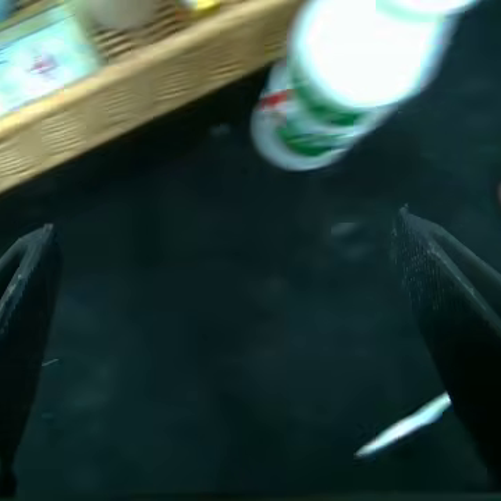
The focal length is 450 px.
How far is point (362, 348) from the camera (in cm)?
24.7
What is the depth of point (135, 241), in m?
0.249
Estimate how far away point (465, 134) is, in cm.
26.6
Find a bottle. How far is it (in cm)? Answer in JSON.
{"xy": [366, 48], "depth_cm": 15.7}
